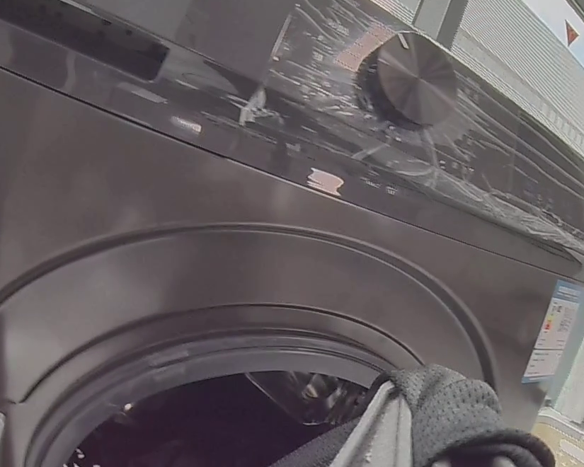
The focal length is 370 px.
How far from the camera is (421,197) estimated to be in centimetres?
21.7

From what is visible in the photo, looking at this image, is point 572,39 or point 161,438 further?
point 572,39

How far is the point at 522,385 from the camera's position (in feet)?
0.977

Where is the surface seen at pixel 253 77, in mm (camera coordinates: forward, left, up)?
(171, 21, 73)

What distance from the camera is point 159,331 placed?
20.7 cm

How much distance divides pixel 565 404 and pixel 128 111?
2.076 meters

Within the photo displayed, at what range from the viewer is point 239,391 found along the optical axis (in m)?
0.521

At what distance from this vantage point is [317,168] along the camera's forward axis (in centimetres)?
19.7

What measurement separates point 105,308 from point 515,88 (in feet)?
4.677

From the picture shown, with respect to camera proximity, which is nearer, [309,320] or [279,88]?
[279,88]

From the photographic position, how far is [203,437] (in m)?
0.440

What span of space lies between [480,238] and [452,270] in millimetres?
31

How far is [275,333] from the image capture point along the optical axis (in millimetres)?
223

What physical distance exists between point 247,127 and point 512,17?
1411 mm

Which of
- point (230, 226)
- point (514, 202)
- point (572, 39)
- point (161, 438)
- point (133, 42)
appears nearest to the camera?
point (133, 42)

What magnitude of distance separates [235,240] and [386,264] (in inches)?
3.69

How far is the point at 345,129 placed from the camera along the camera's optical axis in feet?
0.629

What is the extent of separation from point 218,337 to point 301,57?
0.519 ft

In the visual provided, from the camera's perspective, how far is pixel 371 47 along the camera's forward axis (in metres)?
0.191

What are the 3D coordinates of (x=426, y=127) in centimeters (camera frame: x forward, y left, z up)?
(20.4, -7.9, 6.4)

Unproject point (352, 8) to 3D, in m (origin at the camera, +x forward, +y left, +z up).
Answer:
(0.186, -0.028, 0.128)

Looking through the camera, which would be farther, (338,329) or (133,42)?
(338,329)

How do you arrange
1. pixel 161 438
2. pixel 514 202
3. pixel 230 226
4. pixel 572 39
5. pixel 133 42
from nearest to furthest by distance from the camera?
pixel 133 42 → pixel 230 226 → pixel 514 202 → pixel 161 438 → pixel 572 39
